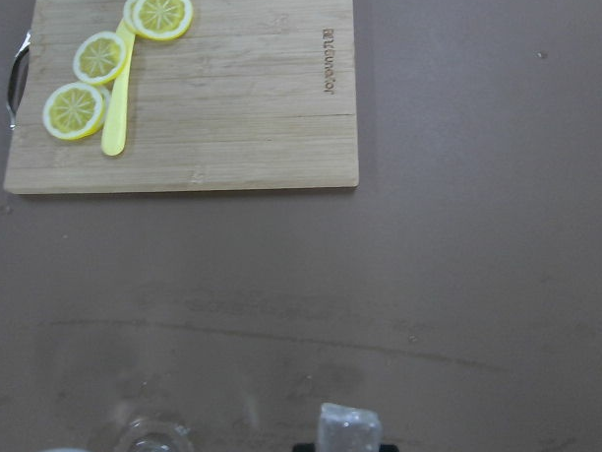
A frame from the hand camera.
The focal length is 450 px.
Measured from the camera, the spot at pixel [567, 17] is forty-three centimetres away.
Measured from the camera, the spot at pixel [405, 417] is thirty-six centimetres away.
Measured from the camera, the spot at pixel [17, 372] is forty centimetres away.
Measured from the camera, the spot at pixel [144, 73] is forty-four centimetres away.
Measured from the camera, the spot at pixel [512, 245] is thirty-nine centimetres away.
